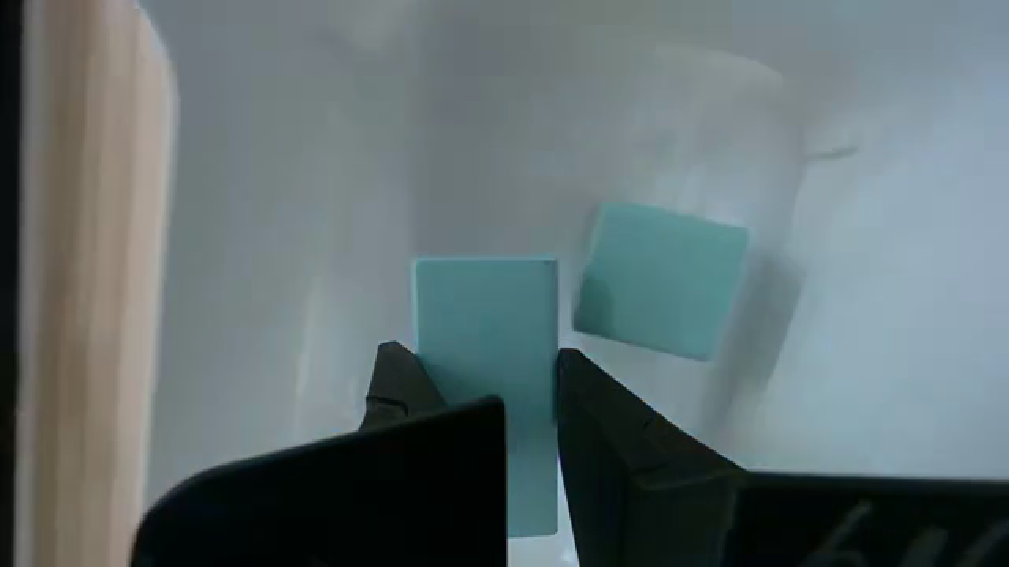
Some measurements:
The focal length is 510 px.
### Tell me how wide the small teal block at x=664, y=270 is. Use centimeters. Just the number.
3.8

